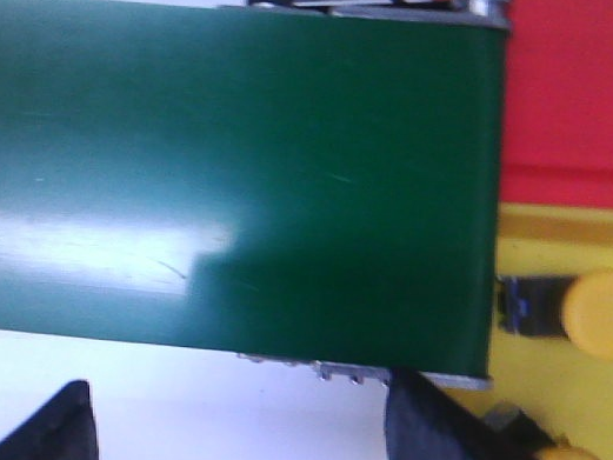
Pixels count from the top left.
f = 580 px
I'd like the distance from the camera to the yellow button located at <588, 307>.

25cm

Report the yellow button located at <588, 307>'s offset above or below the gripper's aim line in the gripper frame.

down 3cm

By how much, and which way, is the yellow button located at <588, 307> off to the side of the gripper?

right 14cm

